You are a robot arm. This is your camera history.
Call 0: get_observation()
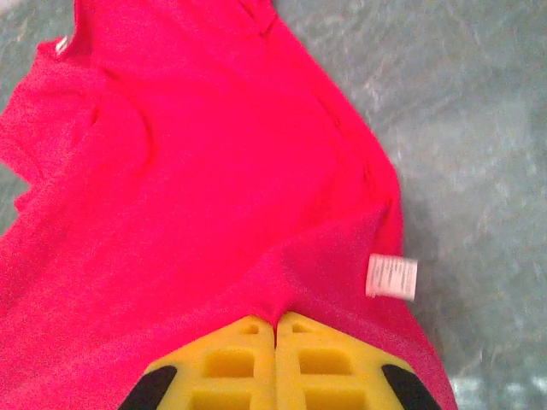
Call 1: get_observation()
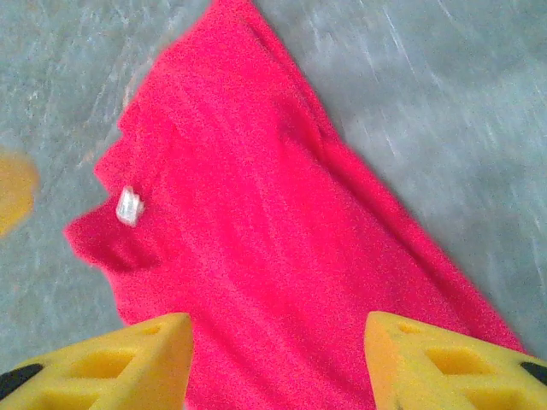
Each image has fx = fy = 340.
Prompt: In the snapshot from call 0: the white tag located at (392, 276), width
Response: 4.1cm

